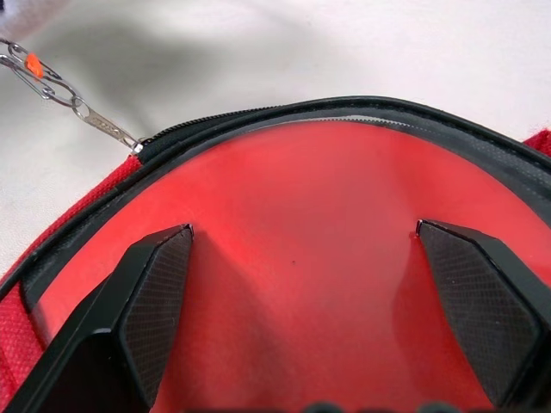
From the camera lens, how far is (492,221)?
10.3 centimetres

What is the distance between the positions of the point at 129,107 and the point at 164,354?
0.13 m

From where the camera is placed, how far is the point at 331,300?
94 millimetres

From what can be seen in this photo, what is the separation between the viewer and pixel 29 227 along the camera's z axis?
0.14 meters

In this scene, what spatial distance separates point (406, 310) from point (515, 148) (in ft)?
0.25

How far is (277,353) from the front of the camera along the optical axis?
88 millimetres

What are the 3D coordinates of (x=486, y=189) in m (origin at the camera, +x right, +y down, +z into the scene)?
(0.070, -0.005, 0.108)

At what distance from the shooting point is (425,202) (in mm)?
107

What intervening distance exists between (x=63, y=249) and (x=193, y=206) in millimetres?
43

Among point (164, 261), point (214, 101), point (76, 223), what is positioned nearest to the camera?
point (164, 261)

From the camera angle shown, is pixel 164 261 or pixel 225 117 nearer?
pixel 164 261

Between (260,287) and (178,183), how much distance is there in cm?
4.6

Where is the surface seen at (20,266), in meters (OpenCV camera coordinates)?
(-0.075, 0.018, 0.101)

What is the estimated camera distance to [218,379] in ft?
0.28

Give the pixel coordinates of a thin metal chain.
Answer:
(65, 90)

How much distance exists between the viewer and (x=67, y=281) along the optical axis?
0.325 feet

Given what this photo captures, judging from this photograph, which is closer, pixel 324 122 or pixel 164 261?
pixel 164 261

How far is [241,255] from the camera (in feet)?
0.34
